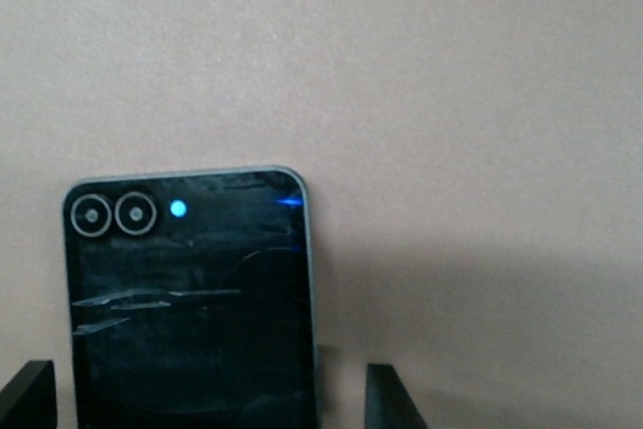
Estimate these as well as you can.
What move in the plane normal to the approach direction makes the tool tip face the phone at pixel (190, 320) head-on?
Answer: 0.3 inches left, 0.8 inches up
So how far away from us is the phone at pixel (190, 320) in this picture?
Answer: ~6.1 inches
